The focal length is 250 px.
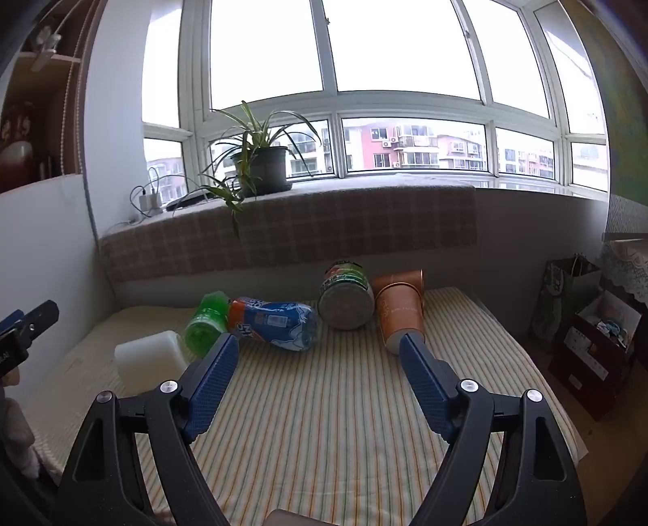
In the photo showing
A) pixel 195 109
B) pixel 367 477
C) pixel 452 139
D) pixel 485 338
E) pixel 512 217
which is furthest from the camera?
pixel 452 139

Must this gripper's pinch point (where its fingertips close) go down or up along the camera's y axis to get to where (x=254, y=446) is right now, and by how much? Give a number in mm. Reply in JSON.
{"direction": "down", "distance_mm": 139}

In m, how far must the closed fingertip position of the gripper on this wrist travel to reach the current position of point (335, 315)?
0.229

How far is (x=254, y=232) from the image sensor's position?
0.464 metres

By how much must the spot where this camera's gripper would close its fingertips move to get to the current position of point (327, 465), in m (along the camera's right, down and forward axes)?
(0.006, 0.140, 0.042)

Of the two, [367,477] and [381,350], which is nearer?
[367,477]

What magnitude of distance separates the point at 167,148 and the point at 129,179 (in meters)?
0.399

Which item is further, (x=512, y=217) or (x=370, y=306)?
(x=512, y=217)

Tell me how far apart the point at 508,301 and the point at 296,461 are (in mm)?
620

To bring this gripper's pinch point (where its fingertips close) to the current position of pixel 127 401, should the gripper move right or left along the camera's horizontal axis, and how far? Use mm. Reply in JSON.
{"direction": "left", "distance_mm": 69}

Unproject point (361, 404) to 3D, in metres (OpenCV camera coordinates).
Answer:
(0.045, 0.145, 0.237)

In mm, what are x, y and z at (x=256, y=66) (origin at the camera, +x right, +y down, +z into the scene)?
(-317, -1014, 917)

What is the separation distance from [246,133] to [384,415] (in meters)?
0.522

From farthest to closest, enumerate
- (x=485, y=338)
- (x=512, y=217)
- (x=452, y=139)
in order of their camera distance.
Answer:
(x=452, y=139), (x=512, y=217), (x=485, y=338)

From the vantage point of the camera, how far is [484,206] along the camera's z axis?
0.429 meters

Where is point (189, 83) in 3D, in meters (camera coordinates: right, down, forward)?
(-0.669, -0.955, 0.885)

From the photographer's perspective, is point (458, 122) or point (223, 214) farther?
point (458, 122)

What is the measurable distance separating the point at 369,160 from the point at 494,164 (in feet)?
2.398

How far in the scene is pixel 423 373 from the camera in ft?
0.269

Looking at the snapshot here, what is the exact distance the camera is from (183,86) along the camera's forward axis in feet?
2.888

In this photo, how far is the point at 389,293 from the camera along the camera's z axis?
0.332 meters

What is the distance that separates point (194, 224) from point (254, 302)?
240mm

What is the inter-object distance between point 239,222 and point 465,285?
1.634 feet

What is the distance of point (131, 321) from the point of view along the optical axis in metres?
0.427

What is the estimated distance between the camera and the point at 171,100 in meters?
0.846

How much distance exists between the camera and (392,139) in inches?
42.67

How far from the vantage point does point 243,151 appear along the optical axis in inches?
16.91
